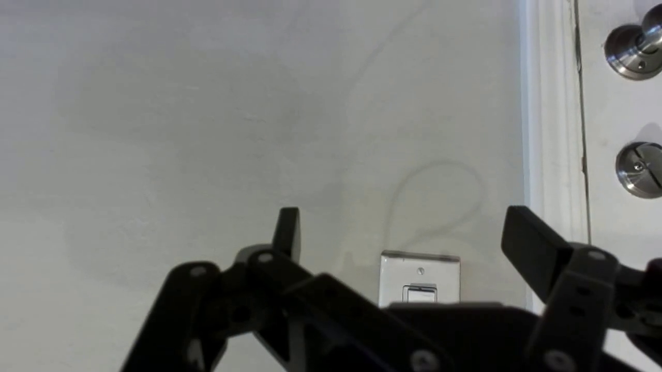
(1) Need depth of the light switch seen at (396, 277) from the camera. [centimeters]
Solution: It's about 38.1 centimeters away.
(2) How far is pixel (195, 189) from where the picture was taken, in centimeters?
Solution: Somewhere near 40.8 centimeters.
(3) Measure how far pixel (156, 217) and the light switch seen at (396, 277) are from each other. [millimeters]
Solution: About 259 millimeters.
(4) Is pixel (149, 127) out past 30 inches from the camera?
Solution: no
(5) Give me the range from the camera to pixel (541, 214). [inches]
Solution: Around 15.2 inches.
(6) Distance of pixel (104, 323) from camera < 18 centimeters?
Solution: no
